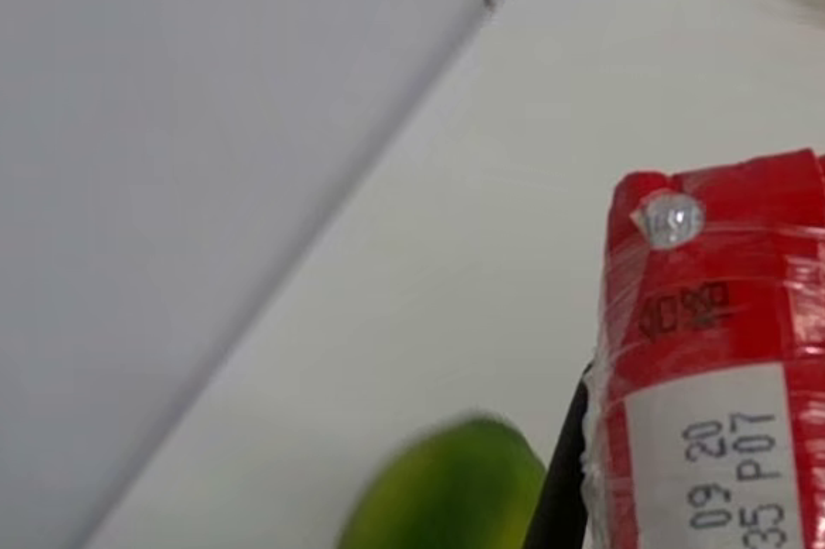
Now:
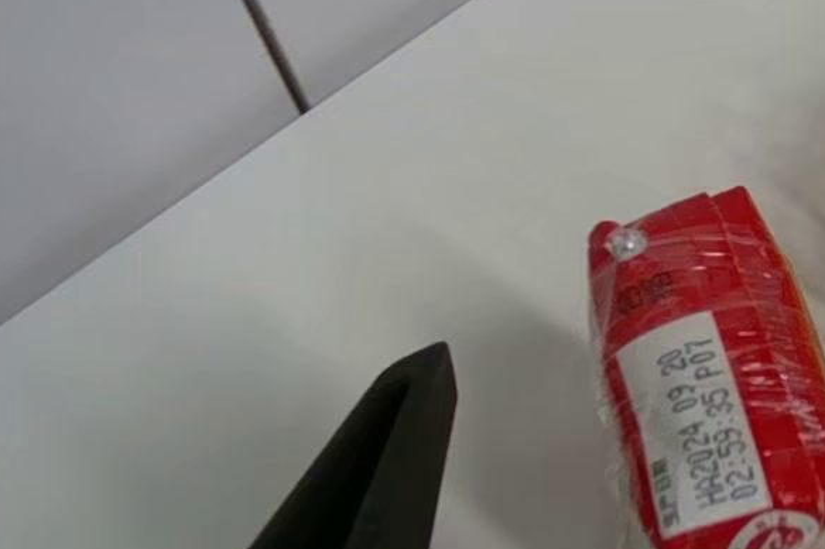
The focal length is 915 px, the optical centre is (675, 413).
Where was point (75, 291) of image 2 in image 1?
[414, 136]
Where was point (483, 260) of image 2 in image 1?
[643, 57]
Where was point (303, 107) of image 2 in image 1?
[490, 13]
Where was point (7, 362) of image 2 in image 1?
[396, 178]
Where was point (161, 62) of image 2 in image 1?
out of view
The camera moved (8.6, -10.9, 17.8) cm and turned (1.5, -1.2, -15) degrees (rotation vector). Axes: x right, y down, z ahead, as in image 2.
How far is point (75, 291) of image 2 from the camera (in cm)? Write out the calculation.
In image 1: (414, 136)
Lens distortion: small
Without the rotation = (414, 136) rotated by (-1.5, 1.2, 15) degrees = (513, 108)
Shift in x = 513 - 75 = 438 px
Pixels from centre = 513 - 675 = -162 px
Depth = (focal length · move right - pixels from centre · move ahead) / shift = (915 · 8.6 - (-162) · 17.8) / 438 = (7869 - (-2883.6)) / 438 = 10752.6 / 438 = 24.5 cm
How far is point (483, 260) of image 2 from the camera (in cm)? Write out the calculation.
In image 1: (643, 57)
Lens distortion: small
Without the rotation = (643, 57) rotated by (-1.5, 1.2, 15) degrees = (751, 90)
Shift in x = 751 - 483 = 268 px
Pixels from centre = 751 - 675 = 76 px
Depth = (focal length · move right - pixels from centre · move ahead) / shift = (915 · 8.6 - 76 · 17.8) / 268 = (7869 - 1352.8) / 268 = 6516.2 / 268 = 24.3 cm
